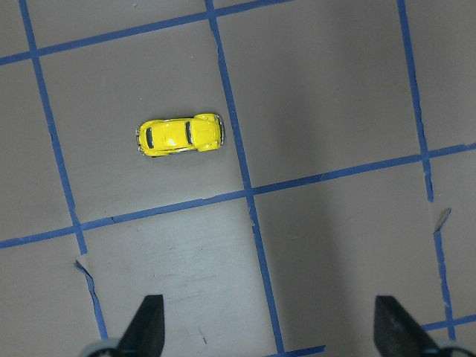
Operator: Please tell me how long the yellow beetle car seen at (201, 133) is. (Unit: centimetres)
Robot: 11.6 centimetres
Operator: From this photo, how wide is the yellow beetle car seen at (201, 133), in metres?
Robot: 0.041 metres
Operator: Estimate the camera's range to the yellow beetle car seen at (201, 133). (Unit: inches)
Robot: 17.1 inches
